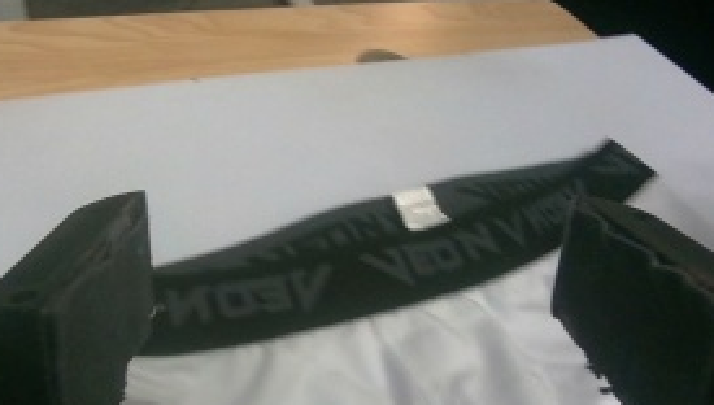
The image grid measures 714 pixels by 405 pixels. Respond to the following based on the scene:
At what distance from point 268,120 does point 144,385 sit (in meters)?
0.158

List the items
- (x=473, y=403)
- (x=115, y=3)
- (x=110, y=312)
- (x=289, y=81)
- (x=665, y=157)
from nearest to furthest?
1. (x=110, y=312)
2. (x=473, y=403)
3. (x=289, y=81)
4. (x=665, y=157)
5. (x=115, y=3)

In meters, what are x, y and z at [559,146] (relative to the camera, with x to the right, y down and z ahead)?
(0.125, -0.035, 0.366)

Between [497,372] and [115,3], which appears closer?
[497,372]

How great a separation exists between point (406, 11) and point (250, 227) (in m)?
0.292

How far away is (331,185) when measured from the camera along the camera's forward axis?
28.4 cm

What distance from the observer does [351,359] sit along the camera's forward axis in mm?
223

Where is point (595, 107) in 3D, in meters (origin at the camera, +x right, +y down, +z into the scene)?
(0.166, -0.066, 0.411)

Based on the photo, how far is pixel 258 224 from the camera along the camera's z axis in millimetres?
253

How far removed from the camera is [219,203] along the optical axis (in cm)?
25.4

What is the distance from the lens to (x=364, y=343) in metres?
0.229

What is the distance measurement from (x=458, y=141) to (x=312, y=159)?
96 mm

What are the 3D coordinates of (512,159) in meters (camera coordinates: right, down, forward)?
(0.091, -0.025, 0.343)

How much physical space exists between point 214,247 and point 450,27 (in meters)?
0.320

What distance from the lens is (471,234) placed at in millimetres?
285

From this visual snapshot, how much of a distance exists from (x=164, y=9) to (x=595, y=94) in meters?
1.263

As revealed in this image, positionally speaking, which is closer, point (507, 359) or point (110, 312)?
point (110, 312)

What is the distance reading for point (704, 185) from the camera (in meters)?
0.384

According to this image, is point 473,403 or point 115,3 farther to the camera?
point 115,3

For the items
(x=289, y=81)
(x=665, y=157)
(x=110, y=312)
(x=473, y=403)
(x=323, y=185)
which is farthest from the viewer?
(x=665, y=157)

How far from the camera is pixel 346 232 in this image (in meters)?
0.264

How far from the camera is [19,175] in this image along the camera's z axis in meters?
0.231

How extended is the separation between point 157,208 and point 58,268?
181mm
